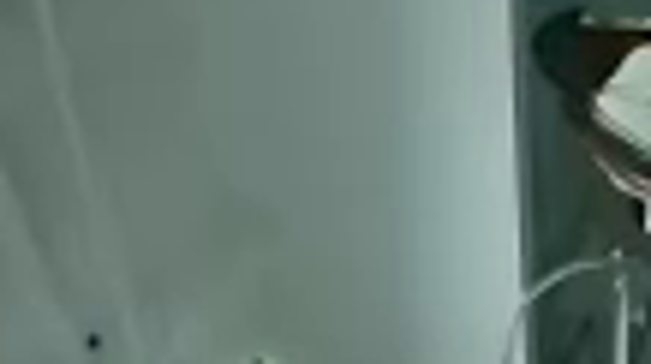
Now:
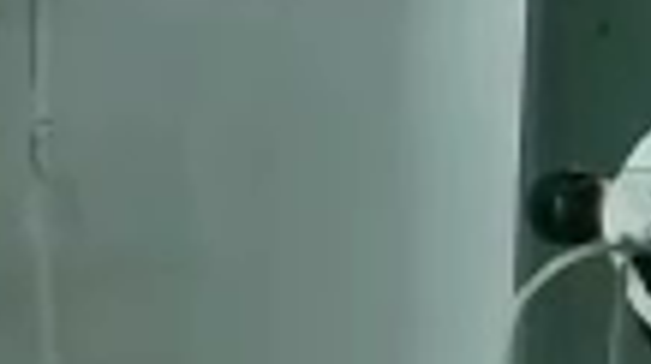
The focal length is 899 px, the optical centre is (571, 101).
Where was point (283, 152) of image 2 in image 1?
out of view
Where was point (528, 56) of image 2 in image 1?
out of view
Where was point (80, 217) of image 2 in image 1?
out of view
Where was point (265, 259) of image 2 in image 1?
out of view
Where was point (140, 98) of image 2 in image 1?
out of view
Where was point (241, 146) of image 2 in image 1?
out of view
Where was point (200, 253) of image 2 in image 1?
out of view
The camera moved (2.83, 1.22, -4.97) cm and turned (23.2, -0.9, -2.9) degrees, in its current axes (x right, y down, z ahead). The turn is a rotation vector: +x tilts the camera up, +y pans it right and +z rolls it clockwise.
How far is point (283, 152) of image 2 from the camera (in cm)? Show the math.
Match in image 1: out of view, so can't triangulate
Depth: about 382.8 cm
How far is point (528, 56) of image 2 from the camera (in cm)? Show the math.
Match in image 1: out of view, so can't triangulate
Depth: about 365.3 cm
